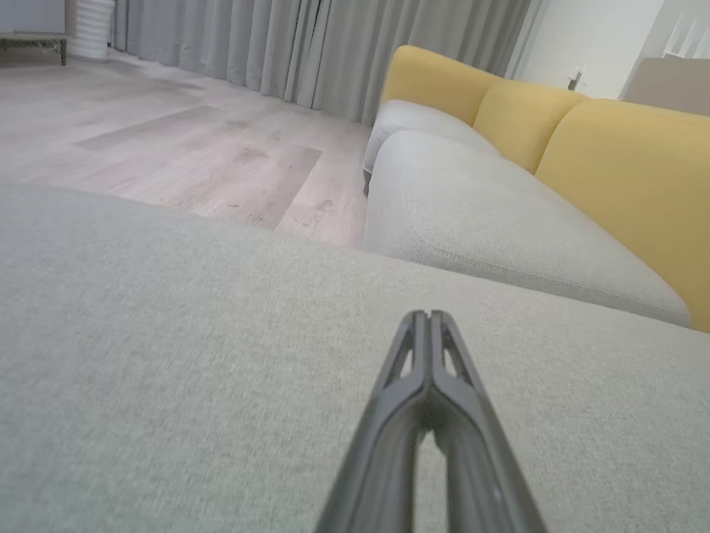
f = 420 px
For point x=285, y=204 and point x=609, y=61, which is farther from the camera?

point x=609, y=61

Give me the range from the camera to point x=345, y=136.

about 290 centimetres

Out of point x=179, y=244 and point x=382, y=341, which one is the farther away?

point x=179, y=244

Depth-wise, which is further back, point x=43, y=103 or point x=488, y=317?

point x=43, y=103

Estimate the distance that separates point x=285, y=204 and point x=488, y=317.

about 125 centimetres

